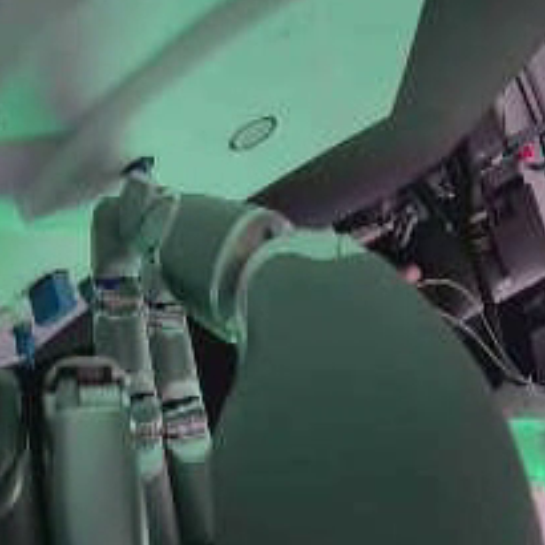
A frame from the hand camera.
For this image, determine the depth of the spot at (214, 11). roughly 88 millimetres
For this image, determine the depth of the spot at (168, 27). roughly 85 millimetres
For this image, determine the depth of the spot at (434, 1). roughly 135 millimetres
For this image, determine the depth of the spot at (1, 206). roughly 101 millimetres
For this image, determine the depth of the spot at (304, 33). roughly 115 millimetres
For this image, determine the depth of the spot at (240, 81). roughly 119 millimetres
